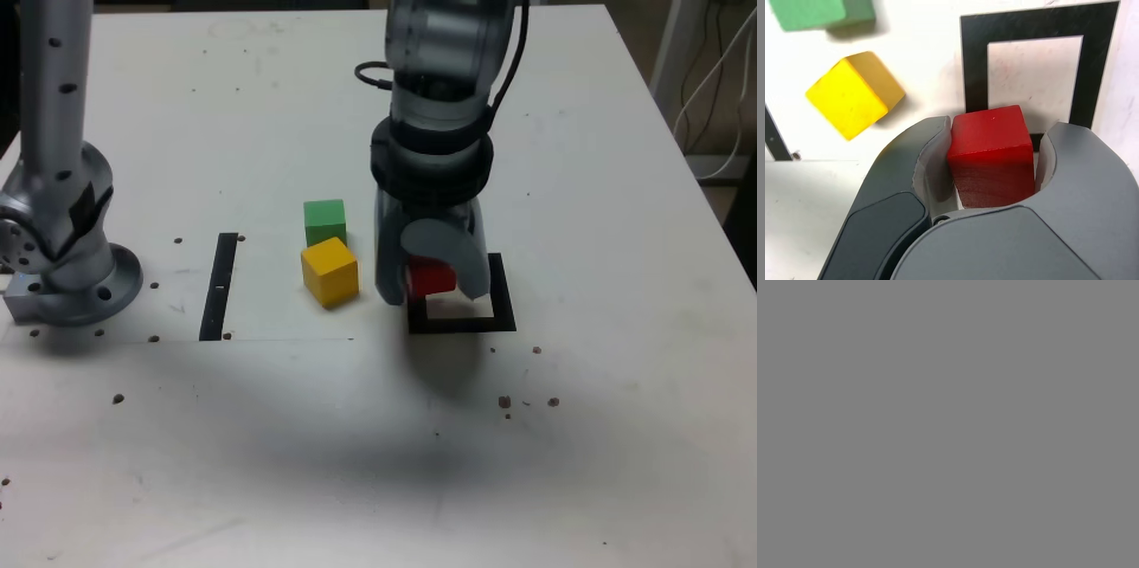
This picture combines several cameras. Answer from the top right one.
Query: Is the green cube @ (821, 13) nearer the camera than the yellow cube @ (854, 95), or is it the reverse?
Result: the green cube
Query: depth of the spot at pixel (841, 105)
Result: 14 cm
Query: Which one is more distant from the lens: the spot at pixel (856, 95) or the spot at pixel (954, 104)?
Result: the spot at pixel (954, 104)
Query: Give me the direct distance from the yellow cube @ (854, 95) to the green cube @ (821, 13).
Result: 5 cm
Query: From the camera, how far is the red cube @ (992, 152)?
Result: 11 cm
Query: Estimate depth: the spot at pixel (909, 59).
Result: 17 cm
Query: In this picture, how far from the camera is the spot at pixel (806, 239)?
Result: 28 cm
